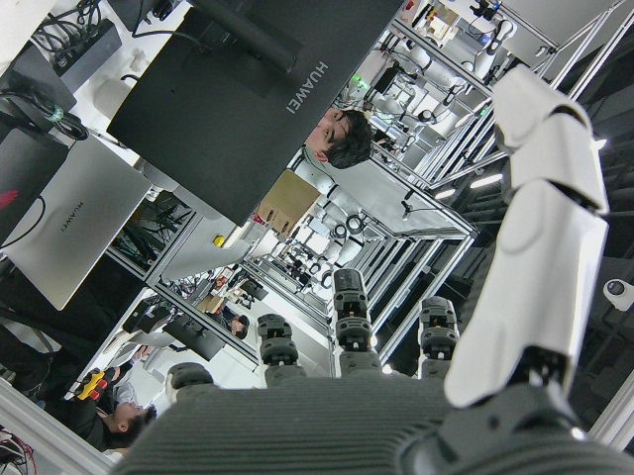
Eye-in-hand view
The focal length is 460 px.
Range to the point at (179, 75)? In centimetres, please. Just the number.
83.1

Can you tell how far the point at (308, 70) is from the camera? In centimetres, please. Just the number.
80.9

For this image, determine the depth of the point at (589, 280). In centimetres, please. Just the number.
9.0

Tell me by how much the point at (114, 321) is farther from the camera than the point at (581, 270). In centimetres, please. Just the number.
217.2

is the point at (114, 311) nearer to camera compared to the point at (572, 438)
No

